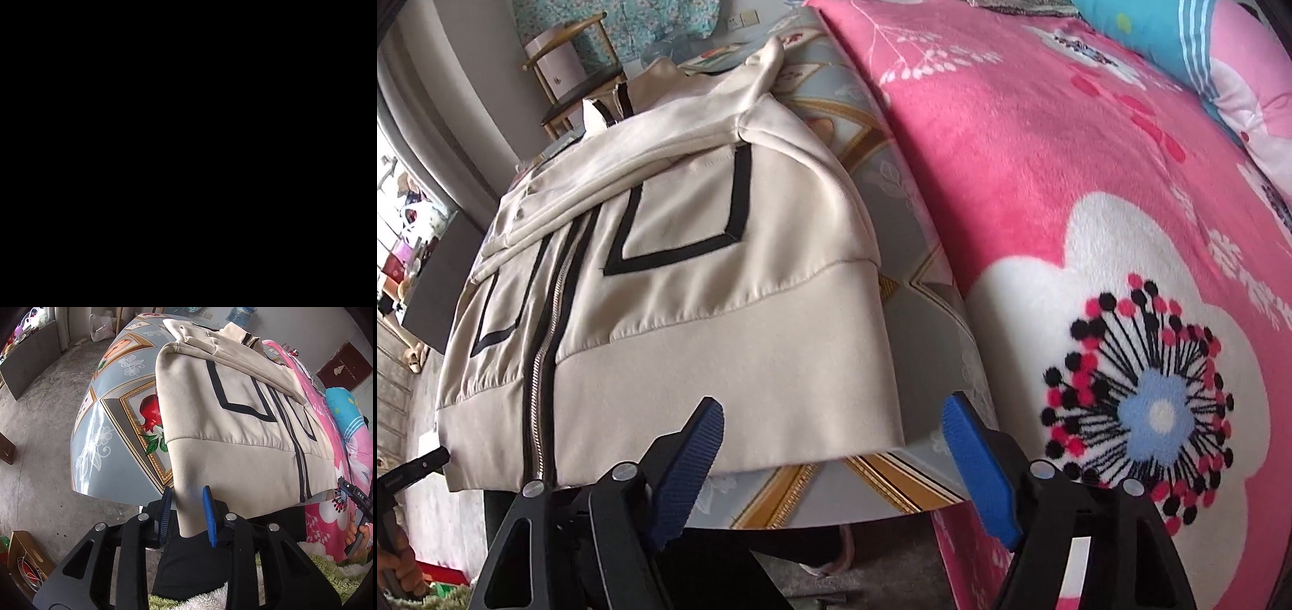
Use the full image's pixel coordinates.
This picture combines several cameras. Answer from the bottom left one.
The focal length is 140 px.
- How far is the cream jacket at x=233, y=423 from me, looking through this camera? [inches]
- 6.6 in
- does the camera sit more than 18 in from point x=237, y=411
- no
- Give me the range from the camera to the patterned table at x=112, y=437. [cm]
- 12.8 cm
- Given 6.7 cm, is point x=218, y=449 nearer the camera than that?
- no
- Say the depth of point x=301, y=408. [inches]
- 12.7 in
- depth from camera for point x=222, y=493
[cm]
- 13.5 cm
